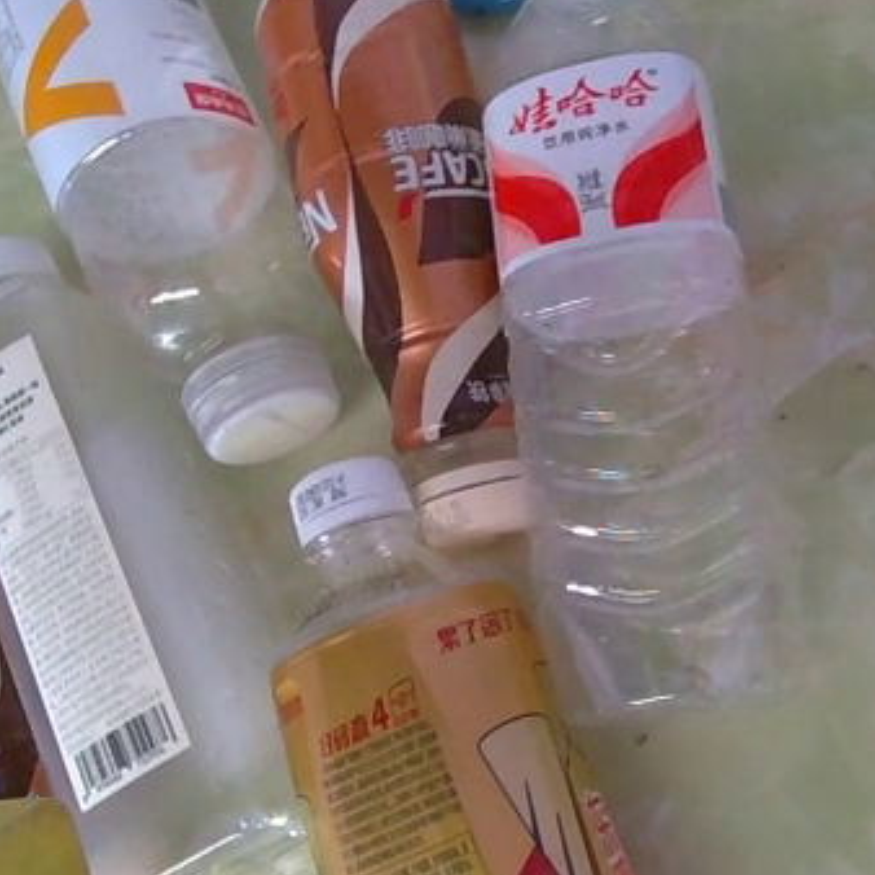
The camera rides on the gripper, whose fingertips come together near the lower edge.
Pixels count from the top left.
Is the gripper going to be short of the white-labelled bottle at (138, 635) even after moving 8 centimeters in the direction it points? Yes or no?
yes
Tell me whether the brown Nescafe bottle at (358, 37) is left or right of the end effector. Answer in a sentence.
The side of the gripper that the brown Nescafe bottle at (358, 37) is on is the left.
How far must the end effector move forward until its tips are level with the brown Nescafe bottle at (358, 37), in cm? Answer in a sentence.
The approach depth from the fingertips to the brown Nescafe bottle at (358, 37) is about 21.8 centimeters.
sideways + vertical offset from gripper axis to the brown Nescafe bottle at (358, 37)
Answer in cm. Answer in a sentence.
The sideways and vertical offset from the gripper's axis to the brown Nescafe bottle at (358, 37) is 5.6 centimeters left and 5.8 centimeters up.
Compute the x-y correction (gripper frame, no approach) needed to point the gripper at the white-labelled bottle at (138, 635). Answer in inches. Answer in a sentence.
To center the white-labelled bottle at (138, 635) on the tool axis, the gripper moves 4.2 inches left and 3.0 inches down.
